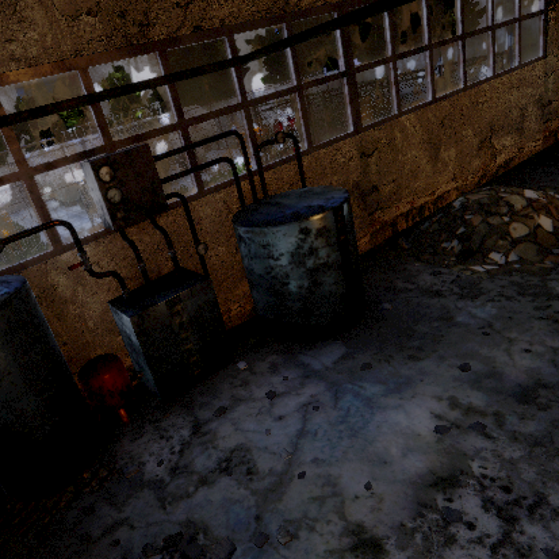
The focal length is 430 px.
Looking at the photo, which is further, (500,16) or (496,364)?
(500,16)

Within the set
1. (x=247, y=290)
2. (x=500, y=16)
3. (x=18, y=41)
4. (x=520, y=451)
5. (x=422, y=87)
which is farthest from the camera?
(x=500, y=16)

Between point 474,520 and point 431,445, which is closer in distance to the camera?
point 474,520

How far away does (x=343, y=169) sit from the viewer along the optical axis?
31.1ft

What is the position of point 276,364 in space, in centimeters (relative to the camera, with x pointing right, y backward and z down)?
(-9, -706, 138)

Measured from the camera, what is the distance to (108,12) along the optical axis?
5.90m

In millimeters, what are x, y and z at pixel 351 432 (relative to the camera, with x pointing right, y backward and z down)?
(840, -5509, 1889)

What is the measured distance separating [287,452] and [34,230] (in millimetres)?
4362

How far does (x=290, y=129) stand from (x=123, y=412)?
19623 mm

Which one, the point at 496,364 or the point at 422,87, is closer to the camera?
the point at 496,364

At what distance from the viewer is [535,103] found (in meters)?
14.0

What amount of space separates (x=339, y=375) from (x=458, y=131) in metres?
8.22

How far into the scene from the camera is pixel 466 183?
12541mm

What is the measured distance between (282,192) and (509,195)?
4.72 m

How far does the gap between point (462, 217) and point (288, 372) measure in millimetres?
5334

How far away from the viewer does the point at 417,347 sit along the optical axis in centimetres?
683

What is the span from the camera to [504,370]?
6069 mm

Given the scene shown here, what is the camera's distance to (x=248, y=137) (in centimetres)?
790

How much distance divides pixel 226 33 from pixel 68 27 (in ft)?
8.61

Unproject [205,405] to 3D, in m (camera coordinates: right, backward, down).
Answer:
(-1.16, -6.45, 1.91)

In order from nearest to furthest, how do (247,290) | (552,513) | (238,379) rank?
(552,513)
(238,379)
(247,290)

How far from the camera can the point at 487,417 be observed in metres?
5.39

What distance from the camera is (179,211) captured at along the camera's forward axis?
23.6 feet
